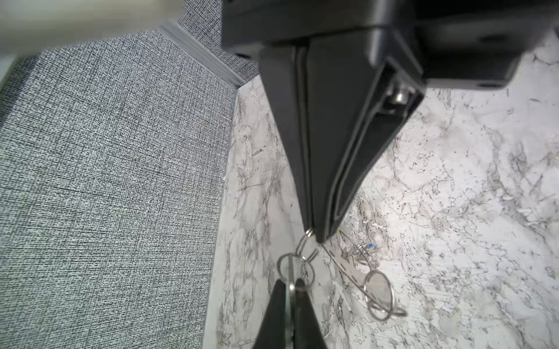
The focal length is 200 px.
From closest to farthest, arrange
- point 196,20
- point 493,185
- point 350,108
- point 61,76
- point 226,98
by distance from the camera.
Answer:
point 350,108 < point 493,185 < point 61,76 < point 196,20 < point 226,98

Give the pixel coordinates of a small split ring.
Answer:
(293, 269)

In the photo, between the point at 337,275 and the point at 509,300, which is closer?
the point at 509,300

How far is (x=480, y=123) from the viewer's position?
276mm

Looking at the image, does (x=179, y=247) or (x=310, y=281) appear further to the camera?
(x=179, y=247)

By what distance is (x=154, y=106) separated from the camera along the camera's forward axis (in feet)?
1.83

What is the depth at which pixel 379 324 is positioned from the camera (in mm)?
288

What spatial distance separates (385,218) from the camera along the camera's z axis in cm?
32.0

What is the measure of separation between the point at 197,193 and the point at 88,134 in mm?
278

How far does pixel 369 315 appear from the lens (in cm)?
30.0

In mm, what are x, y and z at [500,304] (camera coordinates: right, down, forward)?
(243, 134, 223)

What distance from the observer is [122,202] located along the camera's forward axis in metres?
0.47

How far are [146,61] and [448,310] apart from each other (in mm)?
832

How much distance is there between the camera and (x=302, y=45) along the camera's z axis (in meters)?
0.06

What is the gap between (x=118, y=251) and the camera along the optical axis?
451 millimetres

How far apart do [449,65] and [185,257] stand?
0.65 meters

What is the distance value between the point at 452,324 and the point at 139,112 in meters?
0.75

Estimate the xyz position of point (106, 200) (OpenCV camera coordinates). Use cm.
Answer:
(-41.8, 4.4, 44.9)
